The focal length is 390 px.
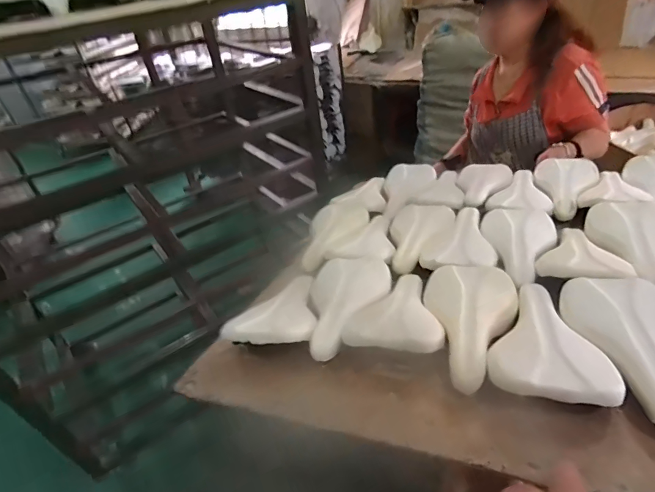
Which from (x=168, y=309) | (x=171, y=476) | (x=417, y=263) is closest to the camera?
(x=417, y=263)

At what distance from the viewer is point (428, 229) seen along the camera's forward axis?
0.75 metres

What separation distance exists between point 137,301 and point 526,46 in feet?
8.17

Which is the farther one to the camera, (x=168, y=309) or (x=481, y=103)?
(x=168, y=309)

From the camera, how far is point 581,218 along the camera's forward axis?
2.362ft

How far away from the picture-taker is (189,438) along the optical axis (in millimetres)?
2066

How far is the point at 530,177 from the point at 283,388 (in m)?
0.74

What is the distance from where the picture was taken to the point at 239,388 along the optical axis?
0.51 m

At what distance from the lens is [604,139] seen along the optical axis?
1.06 metres

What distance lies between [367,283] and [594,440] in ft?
1.14

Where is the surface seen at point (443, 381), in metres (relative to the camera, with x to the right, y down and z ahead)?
(0.141, 0.163, 0.458)

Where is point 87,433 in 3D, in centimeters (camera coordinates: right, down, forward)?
(-89.9, 70.5, 150.6)

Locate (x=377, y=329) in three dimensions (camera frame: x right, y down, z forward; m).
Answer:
(0.064, 0.104, 0.477)

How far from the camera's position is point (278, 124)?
1945 mm

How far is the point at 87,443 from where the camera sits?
1494mm

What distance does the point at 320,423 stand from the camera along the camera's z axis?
0.43m

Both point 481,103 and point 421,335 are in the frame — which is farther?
point 481,103

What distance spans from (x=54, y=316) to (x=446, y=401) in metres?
2.26

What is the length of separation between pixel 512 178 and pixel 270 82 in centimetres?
206.3

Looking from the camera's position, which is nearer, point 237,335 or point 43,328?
point 237,335

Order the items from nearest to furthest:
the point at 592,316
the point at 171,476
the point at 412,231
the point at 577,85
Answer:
the point at 592,316 → the point at 412,231 → the point at 577,85 → the point at 171,476

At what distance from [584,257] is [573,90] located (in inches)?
28.66

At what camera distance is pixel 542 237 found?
26.18 inches
